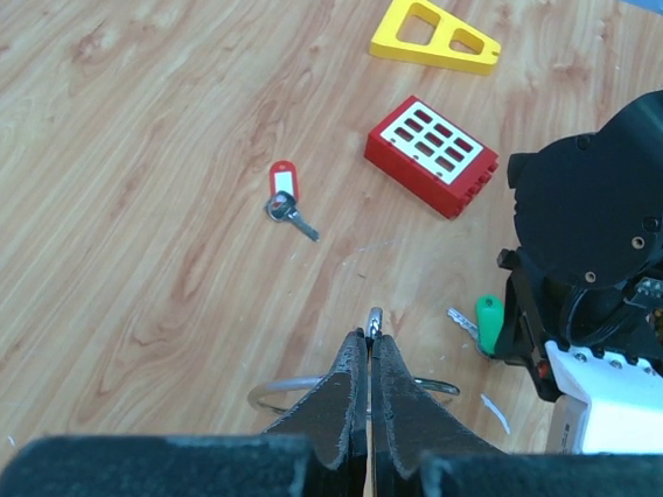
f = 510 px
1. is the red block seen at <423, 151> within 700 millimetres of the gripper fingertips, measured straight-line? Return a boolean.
True
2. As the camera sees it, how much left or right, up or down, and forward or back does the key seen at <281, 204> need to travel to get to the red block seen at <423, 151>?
Right 117 millimetres / up 47 millimetres / forward 10 millimetres
